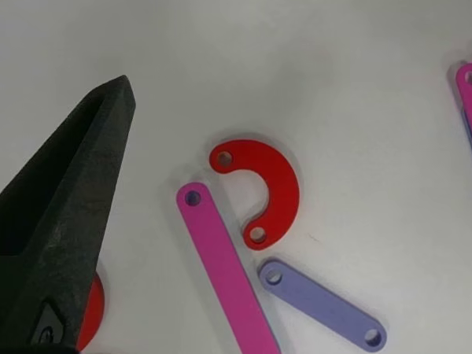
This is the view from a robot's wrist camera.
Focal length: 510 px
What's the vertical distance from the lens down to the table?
around 31.9 cm
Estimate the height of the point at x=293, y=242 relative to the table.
around 0.0 cm
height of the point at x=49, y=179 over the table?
around 22.5 cm
